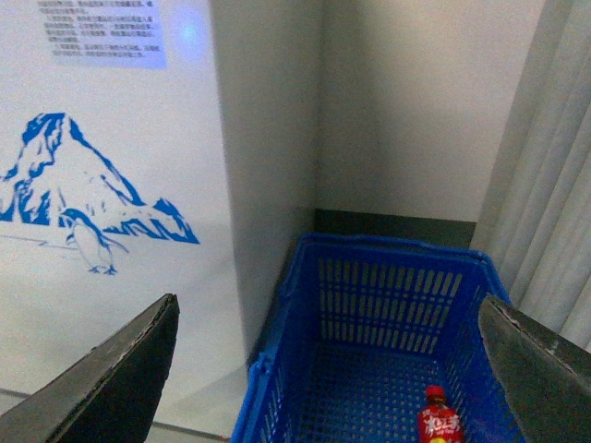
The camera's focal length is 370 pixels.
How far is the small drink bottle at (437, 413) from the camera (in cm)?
58.4
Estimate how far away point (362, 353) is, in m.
0.753
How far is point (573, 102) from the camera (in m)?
0.488
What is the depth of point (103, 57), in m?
0.269
